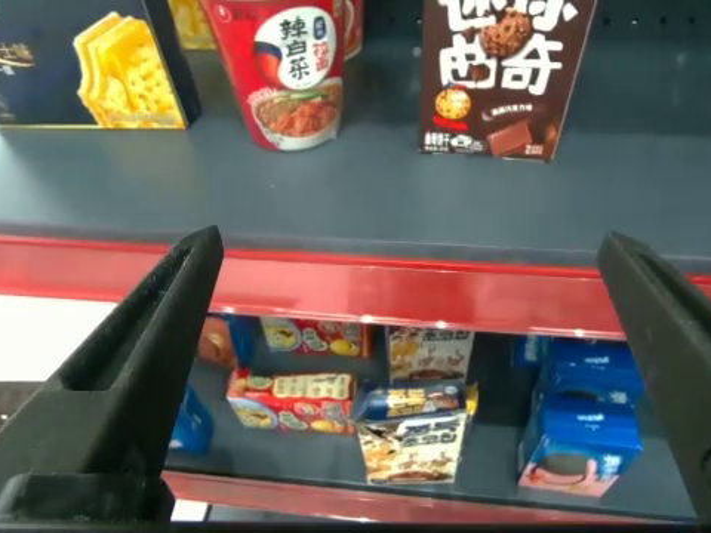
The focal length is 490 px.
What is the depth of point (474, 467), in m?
0.58
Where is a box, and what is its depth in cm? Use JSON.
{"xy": [73, 64], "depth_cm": 32.7}
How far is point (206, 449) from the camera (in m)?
0.61
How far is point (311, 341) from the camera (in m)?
0.65
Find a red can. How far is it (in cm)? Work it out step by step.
Location: (280, 43)
Edges: (228, 75), (341, 75)
Size in pixels = 341 - 228 = 113 px
True size ~ 6.8 cm
Depth = focal length * true size / size in pixels = 490 * 6.8 / 113 = 29.5 cm
